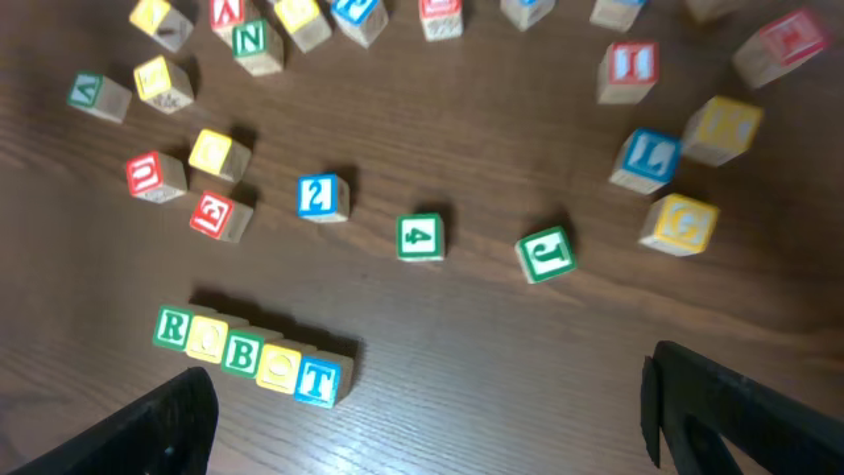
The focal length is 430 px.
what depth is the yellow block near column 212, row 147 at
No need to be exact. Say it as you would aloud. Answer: three hundred thirty-one millimetres
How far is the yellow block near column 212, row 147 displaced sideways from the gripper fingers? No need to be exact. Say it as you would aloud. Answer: one hundred sixty-one millimetres left
